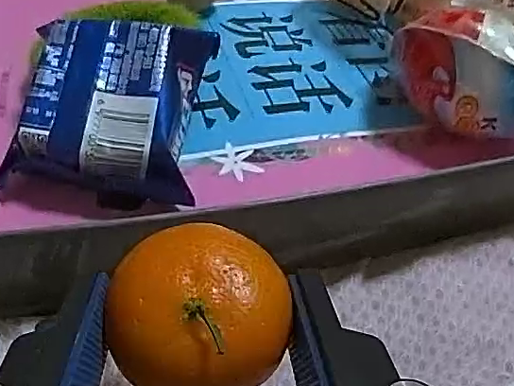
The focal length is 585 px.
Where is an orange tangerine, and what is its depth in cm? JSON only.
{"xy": [197, 328], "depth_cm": 10.0}
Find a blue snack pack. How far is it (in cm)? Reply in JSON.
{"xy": [107, 107], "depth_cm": 18.7}
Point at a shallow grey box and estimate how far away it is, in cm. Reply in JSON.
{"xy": [62, 243], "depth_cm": 15.0}
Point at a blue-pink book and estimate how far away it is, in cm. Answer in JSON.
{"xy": [290, 71], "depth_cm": 25.9}
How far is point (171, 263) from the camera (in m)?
0.108
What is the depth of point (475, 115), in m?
0.204
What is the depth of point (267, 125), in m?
0.230
